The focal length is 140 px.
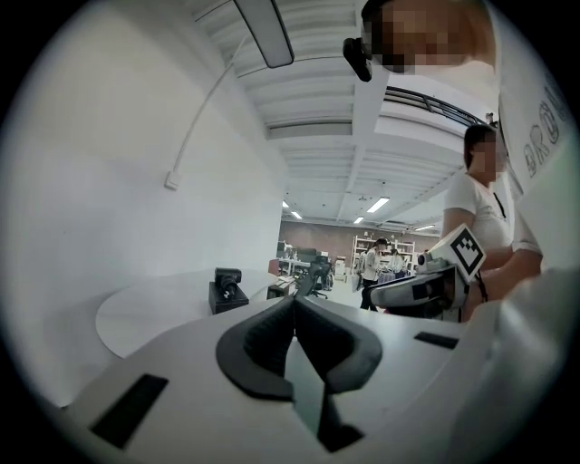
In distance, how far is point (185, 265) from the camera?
776 mm

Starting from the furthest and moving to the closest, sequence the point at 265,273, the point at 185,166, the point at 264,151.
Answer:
the point at 264,151 > the point at 265,273 > the point at 185,166

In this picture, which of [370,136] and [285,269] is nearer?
[370,136]

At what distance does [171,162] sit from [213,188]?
1.240 ft

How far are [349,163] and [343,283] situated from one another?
4.111 meters

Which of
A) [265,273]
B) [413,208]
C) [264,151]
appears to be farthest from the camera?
[413,208]

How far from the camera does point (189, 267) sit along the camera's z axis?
81.2 centimetres

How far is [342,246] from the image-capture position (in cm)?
475.2

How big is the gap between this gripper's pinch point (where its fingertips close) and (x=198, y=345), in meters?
0.082

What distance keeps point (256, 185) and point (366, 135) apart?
55.47 inches

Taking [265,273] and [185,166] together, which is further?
[265,273]

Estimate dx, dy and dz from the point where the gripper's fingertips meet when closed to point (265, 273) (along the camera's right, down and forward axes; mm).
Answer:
(-234, 343, 1112)

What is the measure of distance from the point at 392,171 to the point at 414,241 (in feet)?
14.010

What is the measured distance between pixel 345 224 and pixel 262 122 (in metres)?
4.262

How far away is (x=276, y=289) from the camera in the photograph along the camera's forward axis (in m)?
1.854

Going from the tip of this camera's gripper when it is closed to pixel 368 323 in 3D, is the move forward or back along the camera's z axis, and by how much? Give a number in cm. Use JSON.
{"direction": "back", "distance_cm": 5.6}

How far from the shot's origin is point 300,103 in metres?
1.205

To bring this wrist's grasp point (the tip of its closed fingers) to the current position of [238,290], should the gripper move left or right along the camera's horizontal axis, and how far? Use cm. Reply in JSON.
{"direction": "left", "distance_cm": 21.8}

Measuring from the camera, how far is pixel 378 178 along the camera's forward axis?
2.522 m

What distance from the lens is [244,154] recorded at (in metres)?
1.258

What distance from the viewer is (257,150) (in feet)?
4.895

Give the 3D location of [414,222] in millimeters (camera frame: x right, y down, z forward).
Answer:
(5103, -328, 4485)

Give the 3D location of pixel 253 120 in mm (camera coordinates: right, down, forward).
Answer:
(-420, -1244, 1279)

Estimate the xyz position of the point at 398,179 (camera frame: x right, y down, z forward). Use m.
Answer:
(2.292, -1.077, 2.369)

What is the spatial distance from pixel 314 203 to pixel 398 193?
2.404m

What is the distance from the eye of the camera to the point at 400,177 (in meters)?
2.260
